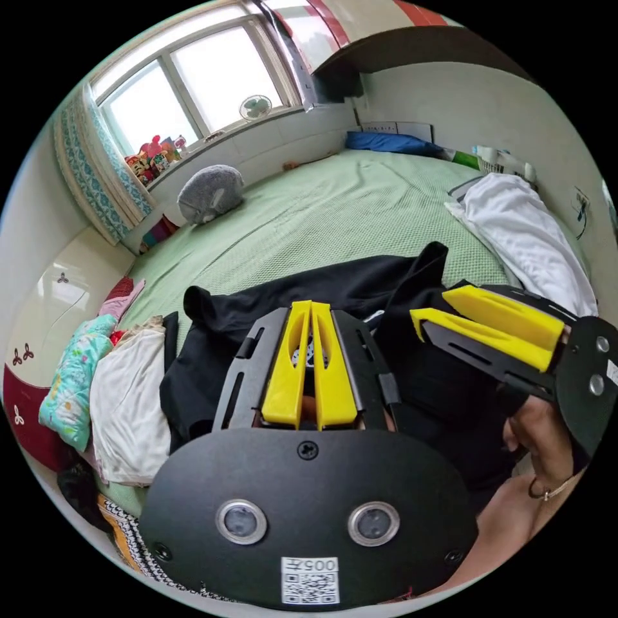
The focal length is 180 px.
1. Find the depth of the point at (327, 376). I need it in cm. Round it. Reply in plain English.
The distance from the camera to the point at (327, 376) is 8 centimetres.
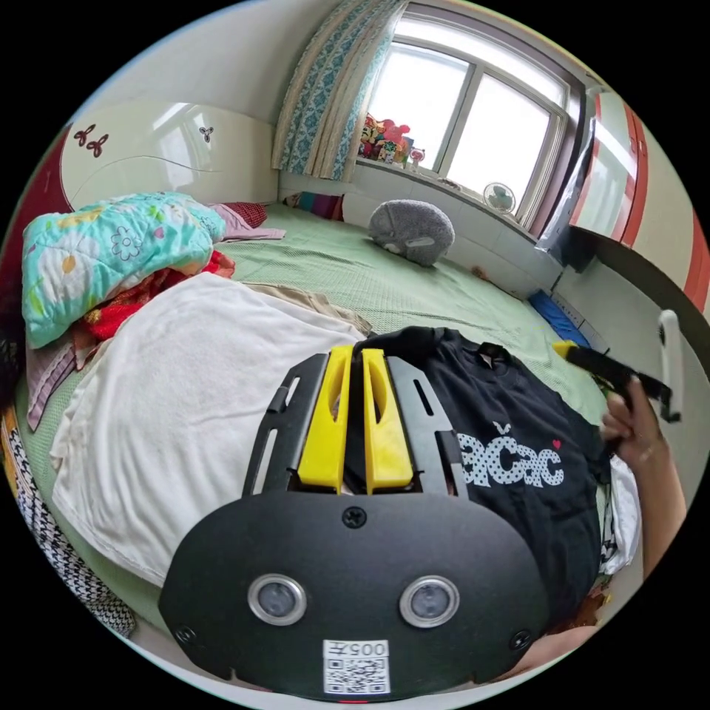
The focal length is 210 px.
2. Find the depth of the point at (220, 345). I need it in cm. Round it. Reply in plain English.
The distance from the camera to the point at (220, 345) is 16 centimetres.
